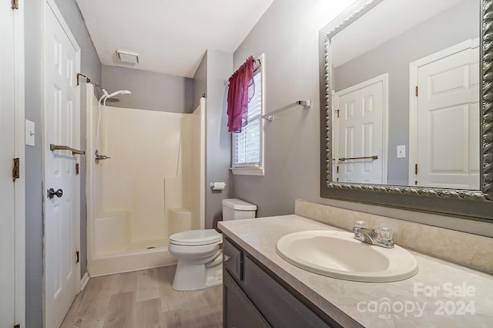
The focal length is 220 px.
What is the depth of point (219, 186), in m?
2.426
